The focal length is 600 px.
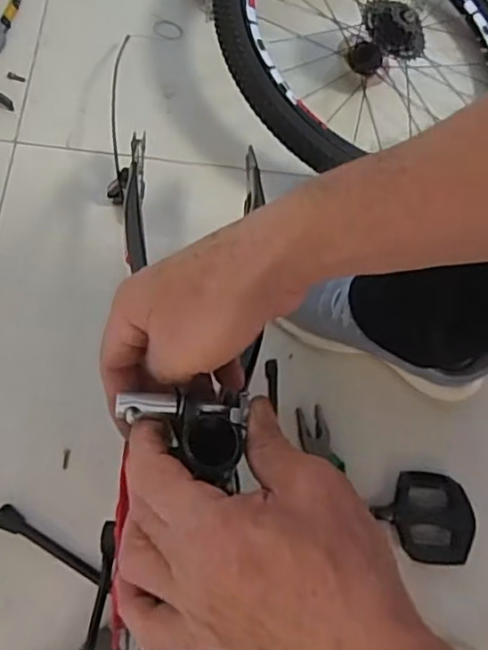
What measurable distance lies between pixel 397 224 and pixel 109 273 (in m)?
0.543

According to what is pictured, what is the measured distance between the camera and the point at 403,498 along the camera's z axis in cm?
78.3

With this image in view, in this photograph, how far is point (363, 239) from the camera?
29.7 centimetres

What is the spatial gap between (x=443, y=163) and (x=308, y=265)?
79 millimetres

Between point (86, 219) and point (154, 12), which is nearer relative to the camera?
point (86, 219)

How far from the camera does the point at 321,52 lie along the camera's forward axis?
32.62 inches

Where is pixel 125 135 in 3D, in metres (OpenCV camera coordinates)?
(-0.170, -0.276, 0.806)

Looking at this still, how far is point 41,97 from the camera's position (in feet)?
2.630

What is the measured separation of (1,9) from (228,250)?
2.537 feet

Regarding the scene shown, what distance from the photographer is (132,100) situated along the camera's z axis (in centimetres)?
81.4

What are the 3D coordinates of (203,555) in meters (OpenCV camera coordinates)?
(-0.020, 0.092, 0.285)

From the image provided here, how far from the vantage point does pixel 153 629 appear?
330 mm

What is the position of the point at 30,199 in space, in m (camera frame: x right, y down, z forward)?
(-0.291, -0.177, 0.777)

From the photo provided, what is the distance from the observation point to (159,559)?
329mm

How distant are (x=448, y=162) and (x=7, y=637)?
25.59 inches

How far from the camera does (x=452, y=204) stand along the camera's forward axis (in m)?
0.283

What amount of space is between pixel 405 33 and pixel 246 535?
76.4cm

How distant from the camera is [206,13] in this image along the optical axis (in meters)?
0.890

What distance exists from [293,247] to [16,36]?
743 mm
